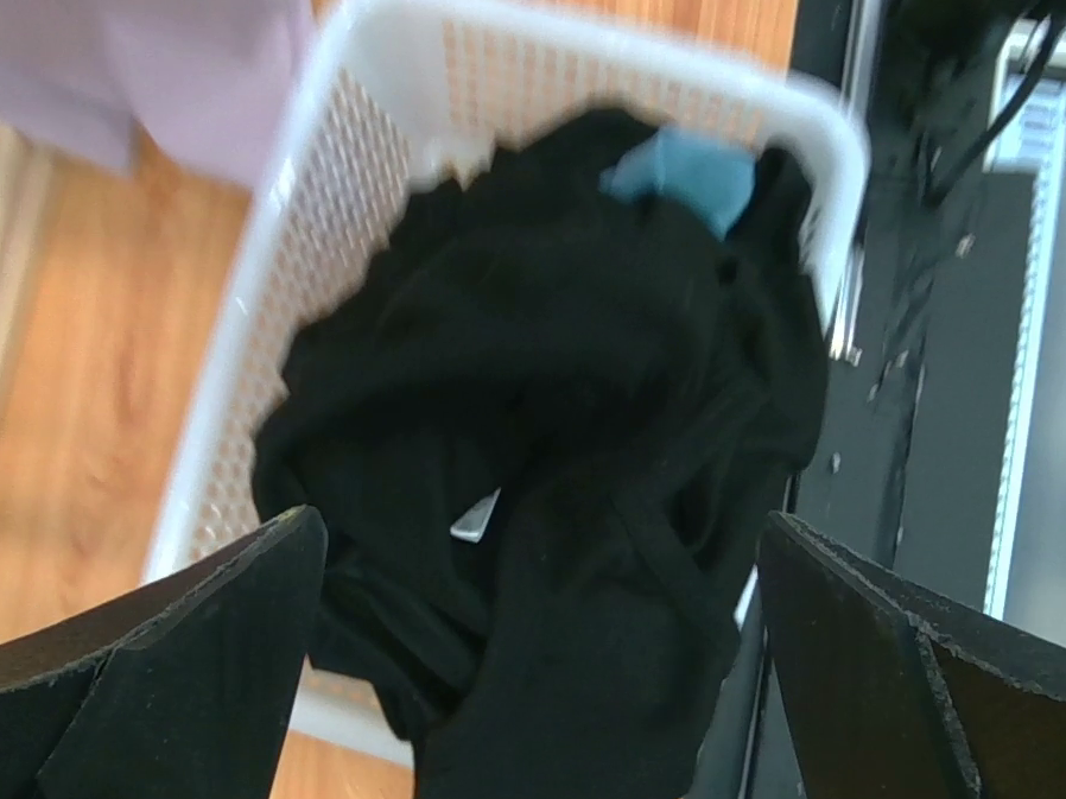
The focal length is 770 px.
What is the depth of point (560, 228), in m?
0.28
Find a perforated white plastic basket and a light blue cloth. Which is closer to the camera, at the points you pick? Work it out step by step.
Perforated white plastic basket: at (436, 75), depth: about 40.5 cm
Light blue cloth: at (684, 167), depth: about 34.7 cm
Comparison: 34.7 < 40.5
Closer: light blue cloth
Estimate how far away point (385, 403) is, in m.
0.25
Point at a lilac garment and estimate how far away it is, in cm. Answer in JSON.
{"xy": [83, 69], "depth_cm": 40.8}
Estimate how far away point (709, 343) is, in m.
0.28
